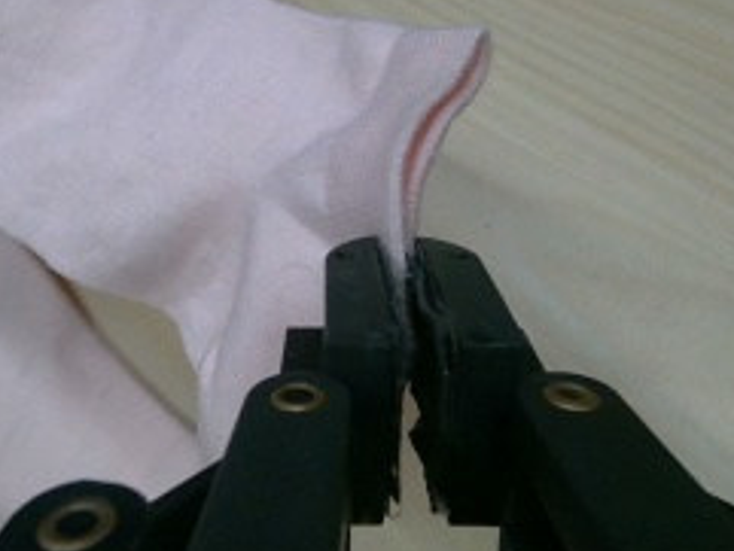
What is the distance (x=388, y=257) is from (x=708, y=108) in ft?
0.524

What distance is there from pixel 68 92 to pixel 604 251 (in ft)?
0.486

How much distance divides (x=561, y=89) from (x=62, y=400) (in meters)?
0.187

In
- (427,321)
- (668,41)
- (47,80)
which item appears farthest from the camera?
(668,41)

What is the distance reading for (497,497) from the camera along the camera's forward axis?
3.06 inches

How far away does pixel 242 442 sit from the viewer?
63mm

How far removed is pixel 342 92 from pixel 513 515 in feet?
0.250

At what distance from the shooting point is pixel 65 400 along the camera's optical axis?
196 millimetres

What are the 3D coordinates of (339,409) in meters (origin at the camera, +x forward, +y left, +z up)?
(0.068, 0.003, -0.014)

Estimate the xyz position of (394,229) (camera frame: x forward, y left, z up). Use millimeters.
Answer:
(99, -4, 7)

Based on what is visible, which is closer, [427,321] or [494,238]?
[427,321]

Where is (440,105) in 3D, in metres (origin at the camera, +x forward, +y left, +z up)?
(0.104, -0.011, 0.027)

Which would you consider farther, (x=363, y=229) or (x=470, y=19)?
(x=470, y=19)

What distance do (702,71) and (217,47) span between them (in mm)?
164

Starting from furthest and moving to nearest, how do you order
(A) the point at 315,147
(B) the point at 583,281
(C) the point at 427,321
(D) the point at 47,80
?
(B) the point at 583,281
(D) the point at 47,80
(A) the point at 315,147
(C) the point at 427,321

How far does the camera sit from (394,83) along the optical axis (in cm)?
11.0

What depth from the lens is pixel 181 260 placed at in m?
0.135

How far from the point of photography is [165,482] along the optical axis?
0.181m

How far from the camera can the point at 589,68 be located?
222 mm

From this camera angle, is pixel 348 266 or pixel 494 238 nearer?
pixel 348 266

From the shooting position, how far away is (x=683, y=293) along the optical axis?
0.611 ft

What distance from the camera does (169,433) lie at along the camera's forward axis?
187mm

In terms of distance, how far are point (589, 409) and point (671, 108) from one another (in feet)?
0.569
